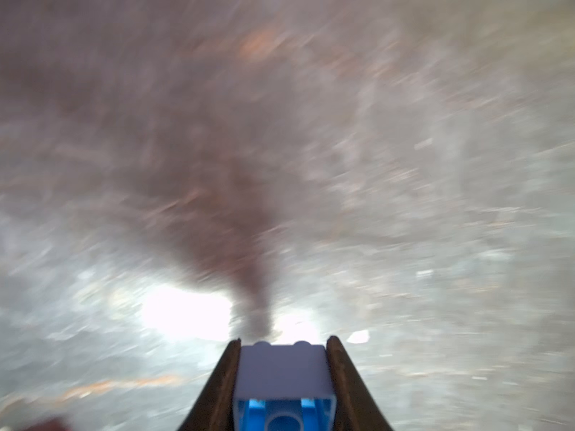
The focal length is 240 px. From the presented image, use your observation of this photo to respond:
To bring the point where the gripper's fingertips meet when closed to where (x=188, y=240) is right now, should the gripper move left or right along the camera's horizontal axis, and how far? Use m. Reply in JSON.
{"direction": "left", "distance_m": 0.048}

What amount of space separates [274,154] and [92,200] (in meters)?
0.086

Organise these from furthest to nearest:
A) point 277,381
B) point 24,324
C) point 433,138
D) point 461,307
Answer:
point 461,307, point 433,138, point 24,324, point 277,381

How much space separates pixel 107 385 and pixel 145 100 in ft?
0.440

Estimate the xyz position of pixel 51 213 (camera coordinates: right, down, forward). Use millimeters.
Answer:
(-104, -1, 105)

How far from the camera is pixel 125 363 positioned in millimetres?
124

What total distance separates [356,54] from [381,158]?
53mm

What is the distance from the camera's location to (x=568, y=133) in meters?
0.178

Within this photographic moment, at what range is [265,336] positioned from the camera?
5.62 inches

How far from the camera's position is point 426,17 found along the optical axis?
5.30 inches

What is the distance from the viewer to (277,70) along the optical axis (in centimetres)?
11.9

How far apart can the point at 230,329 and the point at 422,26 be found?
0.624 feet

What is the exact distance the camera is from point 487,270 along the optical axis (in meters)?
0.181

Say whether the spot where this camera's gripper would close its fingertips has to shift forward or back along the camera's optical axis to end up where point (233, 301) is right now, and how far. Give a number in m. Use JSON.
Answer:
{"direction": "forward", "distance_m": 0.039}

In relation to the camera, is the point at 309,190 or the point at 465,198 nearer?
the point at 309,190

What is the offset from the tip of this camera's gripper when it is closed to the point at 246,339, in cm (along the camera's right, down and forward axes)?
(-2.1, 1.6, 4.5)

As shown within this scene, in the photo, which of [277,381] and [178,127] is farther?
[178,127]

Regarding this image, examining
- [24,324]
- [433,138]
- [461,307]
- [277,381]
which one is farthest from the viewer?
[461,307]

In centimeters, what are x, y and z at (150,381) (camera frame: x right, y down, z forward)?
(-7.4, 8.3, 12.9)

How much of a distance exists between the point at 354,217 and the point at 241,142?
0.249ft

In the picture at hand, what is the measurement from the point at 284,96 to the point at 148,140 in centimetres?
6.8

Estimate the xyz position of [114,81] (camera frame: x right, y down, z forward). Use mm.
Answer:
(-75, -54, 102)

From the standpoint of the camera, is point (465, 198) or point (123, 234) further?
point (465, 198)

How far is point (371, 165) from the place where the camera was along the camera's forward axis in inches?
5.57

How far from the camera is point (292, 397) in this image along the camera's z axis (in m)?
0.073

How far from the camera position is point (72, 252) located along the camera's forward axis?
0.358 feet

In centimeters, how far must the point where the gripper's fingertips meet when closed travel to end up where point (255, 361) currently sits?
1.5
